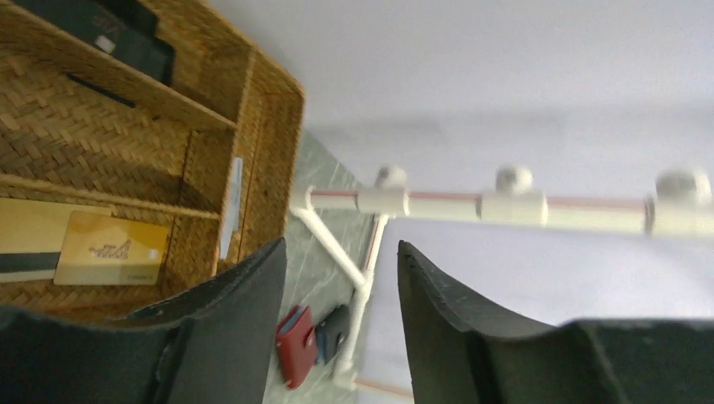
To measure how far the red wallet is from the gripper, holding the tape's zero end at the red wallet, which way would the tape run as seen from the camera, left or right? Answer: right
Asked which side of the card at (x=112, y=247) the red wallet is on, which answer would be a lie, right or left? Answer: left
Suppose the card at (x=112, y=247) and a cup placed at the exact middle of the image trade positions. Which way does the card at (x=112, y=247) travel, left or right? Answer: right
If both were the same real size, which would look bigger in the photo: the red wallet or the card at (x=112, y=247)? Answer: the card
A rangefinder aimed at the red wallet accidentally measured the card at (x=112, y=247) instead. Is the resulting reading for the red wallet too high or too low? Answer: too low
